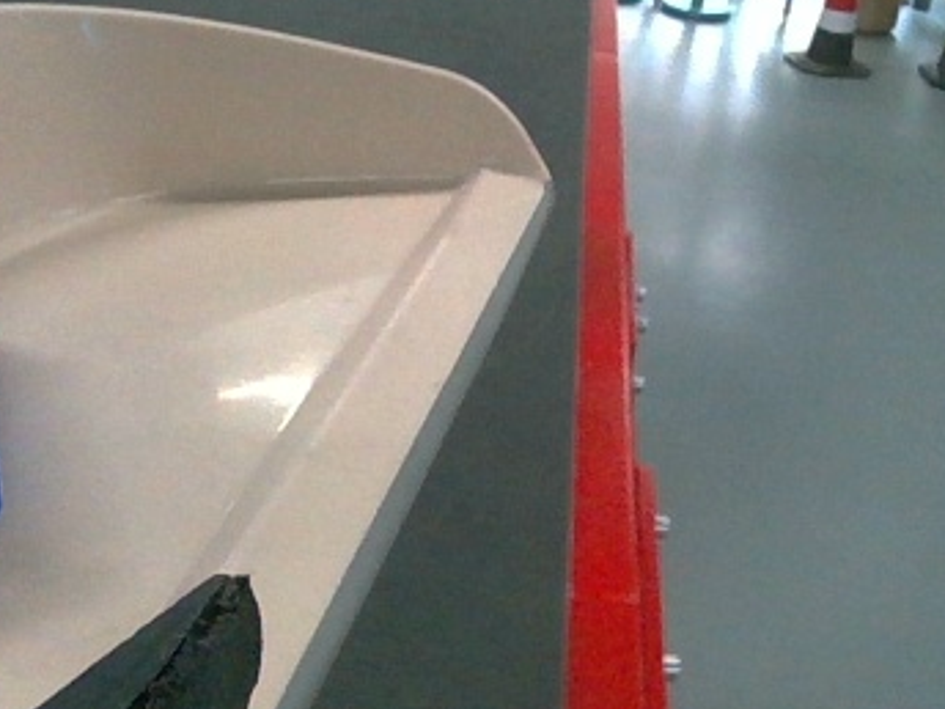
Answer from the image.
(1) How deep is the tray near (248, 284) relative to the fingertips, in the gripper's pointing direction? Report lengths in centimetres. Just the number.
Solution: 18.5
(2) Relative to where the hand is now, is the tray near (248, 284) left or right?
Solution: left
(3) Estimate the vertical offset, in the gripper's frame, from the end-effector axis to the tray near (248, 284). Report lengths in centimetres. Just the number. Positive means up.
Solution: -6.7
